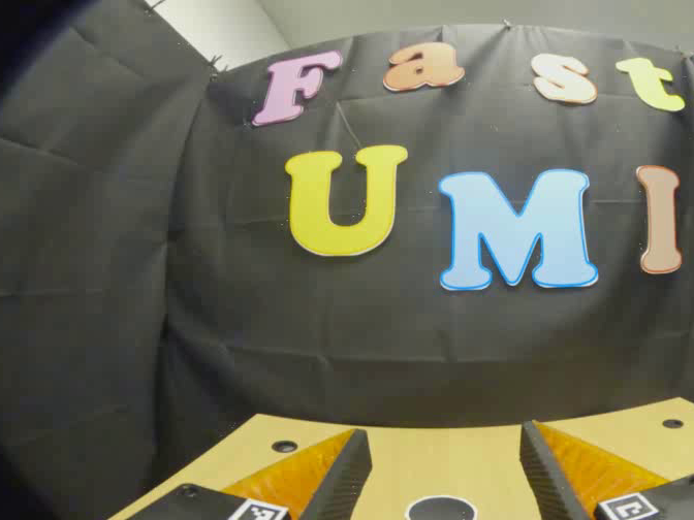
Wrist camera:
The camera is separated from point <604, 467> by 62 mm.
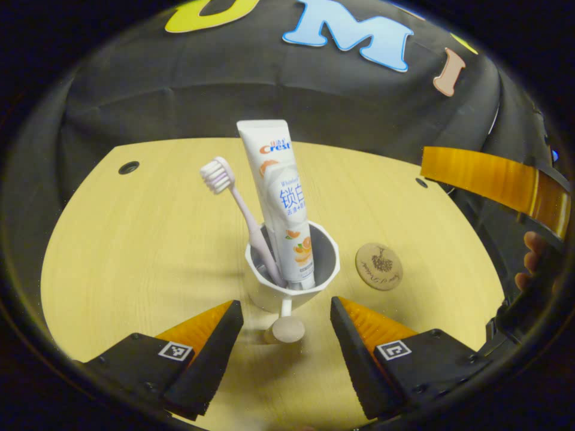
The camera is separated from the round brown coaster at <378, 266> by 272 mm.
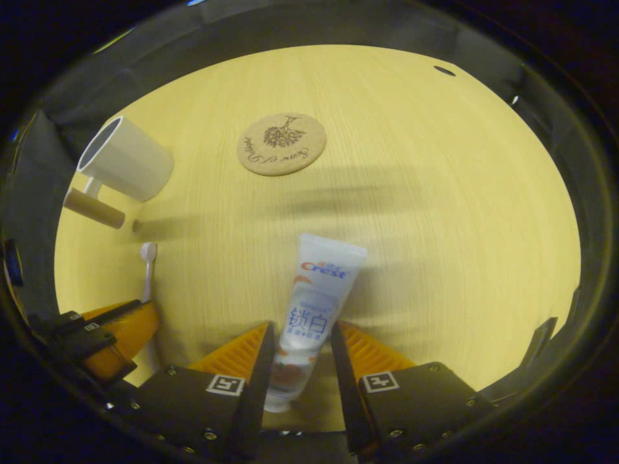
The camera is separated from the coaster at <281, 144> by 187 mm.
